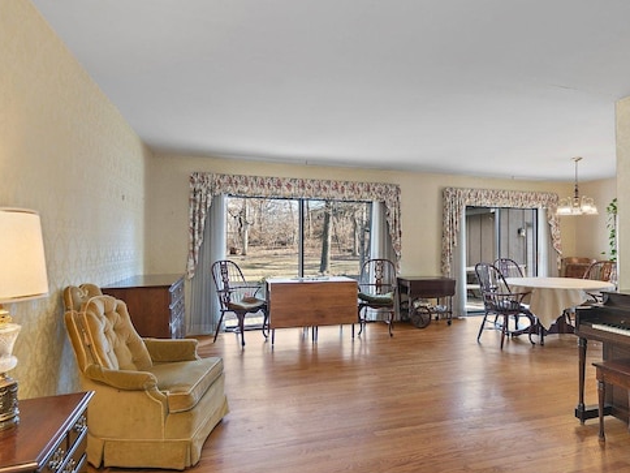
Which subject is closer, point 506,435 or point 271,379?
point 506,435

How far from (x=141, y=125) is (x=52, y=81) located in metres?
1.75

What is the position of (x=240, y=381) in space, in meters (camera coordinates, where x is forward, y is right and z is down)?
(3.49, -0.63, 1.24)

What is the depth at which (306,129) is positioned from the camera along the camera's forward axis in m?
3.97

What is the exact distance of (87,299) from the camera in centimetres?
246

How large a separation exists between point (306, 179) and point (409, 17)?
3.74 m

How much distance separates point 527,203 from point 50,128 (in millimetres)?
6641

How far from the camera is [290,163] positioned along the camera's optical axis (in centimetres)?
558

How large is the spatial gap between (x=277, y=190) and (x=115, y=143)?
2.32 metres

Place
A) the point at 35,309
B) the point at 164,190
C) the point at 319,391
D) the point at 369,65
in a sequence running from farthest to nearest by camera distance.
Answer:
1. the point at 164,190
2. the point at 319,391
3. the point at 369,65
4. the point at 35,309

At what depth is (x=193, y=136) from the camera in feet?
14.1

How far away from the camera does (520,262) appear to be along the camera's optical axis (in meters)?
6.79

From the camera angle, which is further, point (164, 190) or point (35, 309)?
point (164, 190)

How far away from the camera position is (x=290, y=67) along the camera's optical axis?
2.60 meters

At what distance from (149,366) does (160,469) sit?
0.64m

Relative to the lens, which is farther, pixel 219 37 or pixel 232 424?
pixel 232 424

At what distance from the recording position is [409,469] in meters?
2.05

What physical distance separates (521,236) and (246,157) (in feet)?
16.2

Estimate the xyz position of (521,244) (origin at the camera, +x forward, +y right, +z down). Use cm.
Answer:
(681, 370, 14)

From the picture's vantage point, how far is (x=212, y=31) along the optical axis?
221 centimetres

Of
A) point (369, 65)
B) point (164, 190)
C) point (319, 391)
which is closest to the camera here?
point (369, 65)

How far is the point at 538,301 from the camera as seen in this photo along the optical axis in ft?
14.1

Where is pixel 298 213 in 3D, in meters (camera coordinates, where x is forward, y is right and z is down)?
(5.81, -0.22, -0.34)
